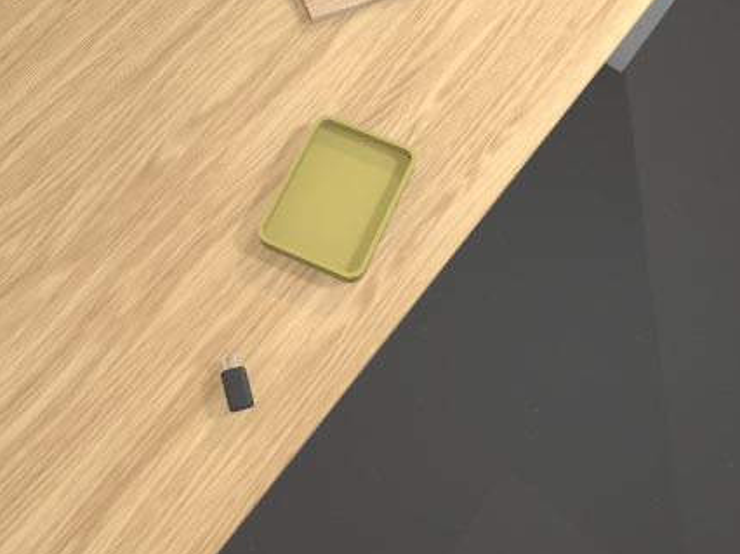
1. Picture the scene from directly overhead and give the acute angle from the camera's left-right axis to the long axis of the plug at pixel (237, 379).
72°.
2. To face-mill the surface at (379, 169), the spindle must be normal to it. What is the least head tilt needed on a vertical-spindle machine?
0°.
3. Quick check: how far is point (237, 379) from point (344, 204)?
231 mm.
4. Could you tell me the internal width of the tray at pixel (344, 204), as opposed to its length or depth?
116 mm.
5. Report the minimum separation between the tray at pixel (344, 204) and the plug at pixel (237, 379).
123 mm.
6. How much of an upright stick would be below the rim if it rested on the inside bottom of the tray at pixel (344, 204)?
12 mm.
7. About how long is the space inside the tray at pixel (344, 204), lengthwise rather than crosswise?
165 mm.
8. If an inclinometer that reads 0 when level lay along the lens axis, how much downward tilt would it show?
69°.
